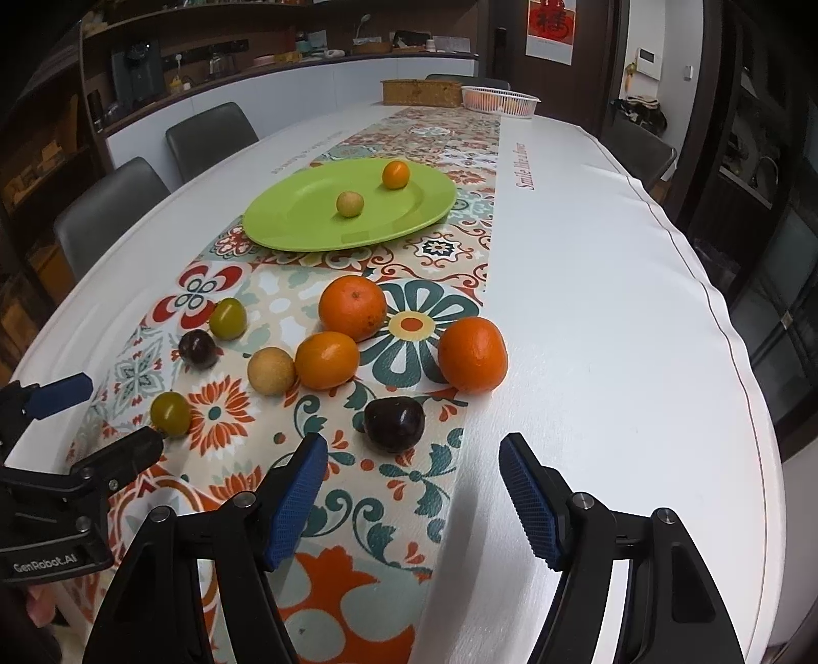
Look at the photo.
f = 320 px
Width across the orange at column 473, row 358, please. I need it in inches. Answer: 1.3 in
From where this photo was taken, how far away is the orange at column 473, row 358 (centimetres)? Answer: 14.5 cm
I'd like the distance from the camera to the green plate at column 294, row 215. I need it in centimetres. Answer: 28.7 cm
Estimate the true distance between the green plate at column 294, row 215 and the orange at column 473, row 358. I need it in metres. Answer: 0.252 m
